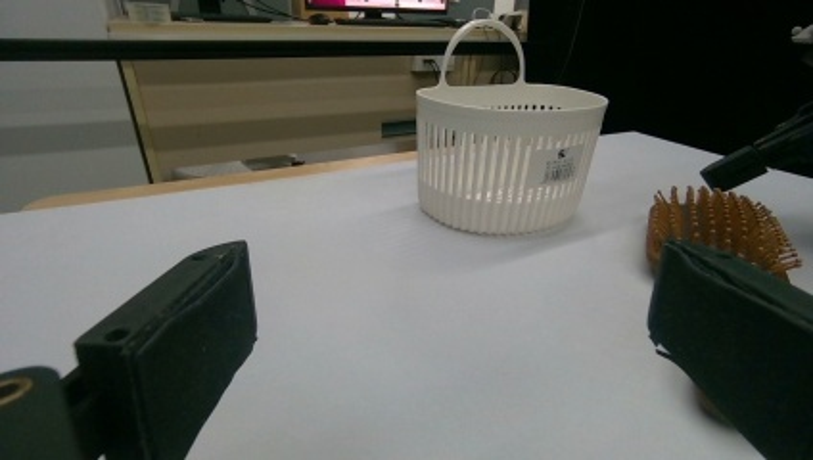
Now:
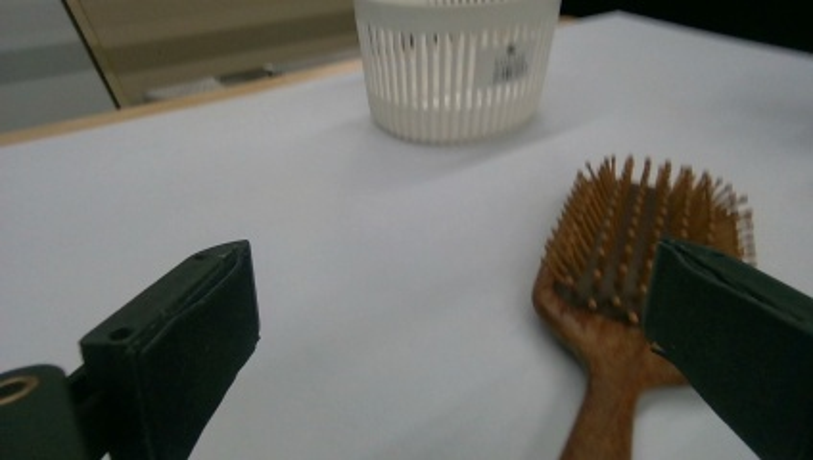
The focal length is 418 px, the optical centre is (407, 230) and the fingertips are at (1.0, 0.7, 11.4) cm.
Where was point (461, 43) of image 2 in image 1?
[517, 143]
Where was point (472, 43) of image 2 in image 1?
[528, 144]
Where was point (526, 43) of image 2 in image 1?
[575, 148]
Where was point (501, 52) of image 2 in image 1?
[553, 155]
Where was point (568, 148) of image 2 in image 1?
[613, 247]
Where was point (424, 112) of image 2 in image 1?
[476, 203]
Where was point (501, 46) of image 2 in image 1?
[553, 150]
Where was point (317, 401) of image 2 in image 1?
out of view
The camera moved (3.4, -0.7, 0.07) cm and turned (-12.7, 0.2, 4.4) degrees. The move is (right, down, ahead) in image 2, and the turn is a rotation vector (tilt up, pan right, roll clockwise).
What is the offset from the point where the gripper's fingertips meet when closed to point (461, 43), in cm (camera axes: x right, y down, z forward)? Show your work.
In image 1: (517, 143)
Lens distortion: small
Without the rotation = (517, 143) rotated by (12.7, -0.2, -4.4) degrees = (513, 31)
Shift in x = 513 − 461 = 52 px
Pixels from centre = 513 − 407 = 106 px
Depth = (focal length × move right − pixels from centre × move ahead) / shift = (418 × 3.4 − 106 × 0.07) / 52 = (1421.2 − 7.42) / 52 = 1413.78 / 52 = 27.2 cm
Right of the camera = (x − centre x) × depth / focal length = (461 − 407) × 27.2 / 418 = 3.5 cm
Down from the camera = (y − centre y) × depth / focal length = (43 − 230) × 27.2 / 418 = -12.2 cm
From the fingertips = (right, down, depth) − fingertips = (3.5, -12.2, 27.2) − (1.0, 0.7, 11.4) = (2.5, -12.9, 15.8) cm
Between the fingers? no
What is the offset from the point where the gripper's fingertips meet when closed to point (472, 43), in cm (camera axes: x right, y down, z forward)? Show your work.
In image 1: (528, 144)
Lens distortion: small
Without the rotation = (528, 144) rotated by (12.7, -0.2, -4.4) degrees = (525, 31)
Shift in x = 525 − 472 = 53 px
Pixels from centre = 525 − 407 = 118 px
Depth = (focal length × move right − pixels from centre × move ahead) / shift = (418 × 3.4 − 118 × 0.07) / 53 = (1421.2 − 8.26) / 53 = 1412.94 / 53 = 26.7 cm
Right of the camera = (x − centre x) × depth / focal length = (472 − 407) × 26.7 / 418 = 4.2 cm
Down from the camera = (y − centre y) × depth / focal length = (43 − 230) × 26.7 / 418 = -11.9 cm
From the fingertips = (right, down, depth) − fingertips = (4.2, -11.9, 26.7) − (1.0, 0.7, 11.4) = (3.2, -12.6, 15.3) cm
Between the fingers? no
